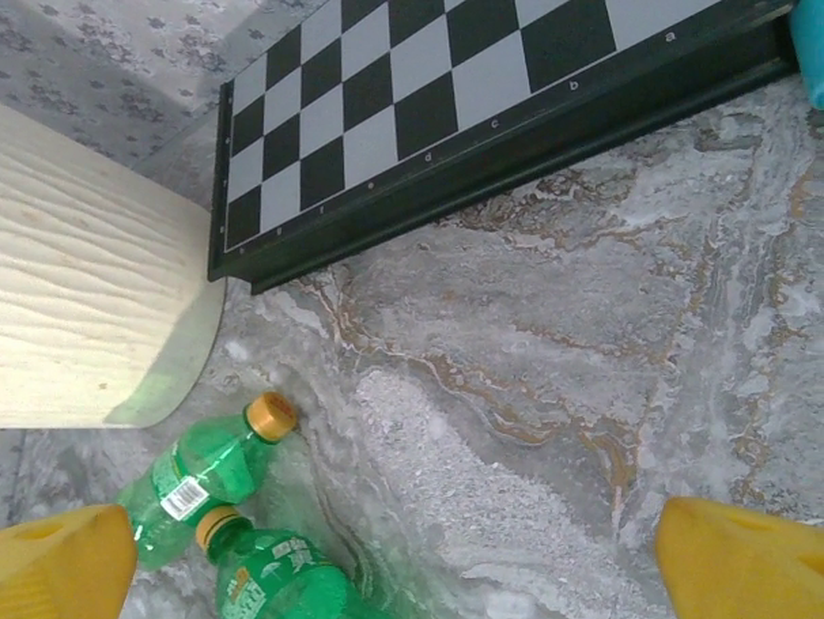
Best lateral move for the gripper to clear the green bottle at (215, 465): right.
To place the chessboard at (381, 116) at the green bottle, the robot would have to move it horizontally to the left in the image.
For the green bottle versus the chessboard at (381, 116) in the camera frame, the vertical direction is down.
